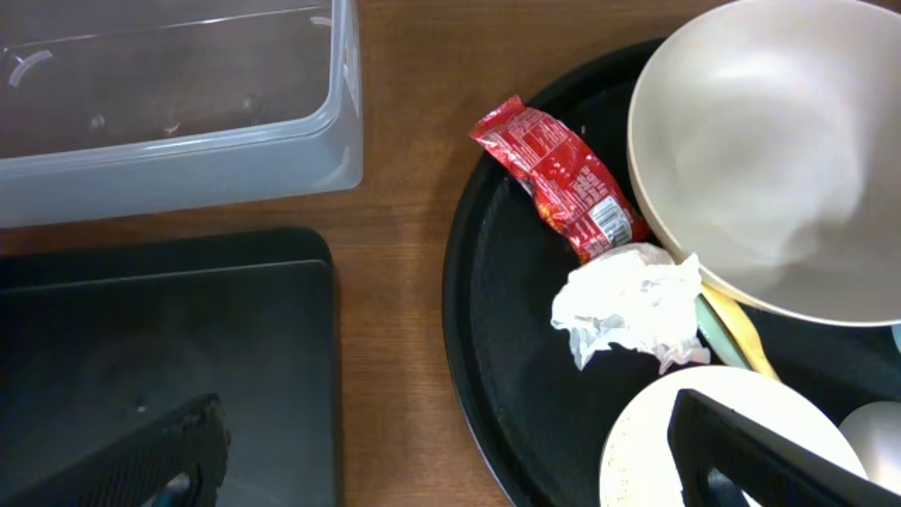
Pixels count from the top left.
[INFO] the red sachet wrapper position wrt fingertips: 56 millimetres right, 4 millimetres up, 203 millimetres forward
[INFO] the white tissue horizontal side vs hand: right
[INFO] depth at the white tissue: 247 millimetres
